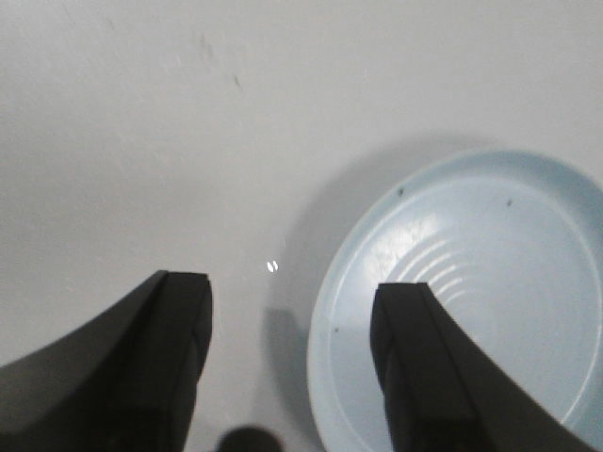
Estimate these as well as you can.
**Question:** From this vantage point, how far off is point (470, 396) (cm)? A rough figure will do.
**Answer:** 8 cm

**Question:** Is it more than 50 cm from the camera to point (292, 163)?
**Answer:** No

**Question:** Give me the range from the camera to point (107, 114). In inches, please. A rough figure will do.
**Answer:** 8 in

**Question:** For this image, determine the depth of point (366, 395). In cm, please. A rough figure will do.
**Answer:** 23 cm

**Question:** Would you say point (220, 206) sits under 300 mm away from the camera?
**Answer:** Yes

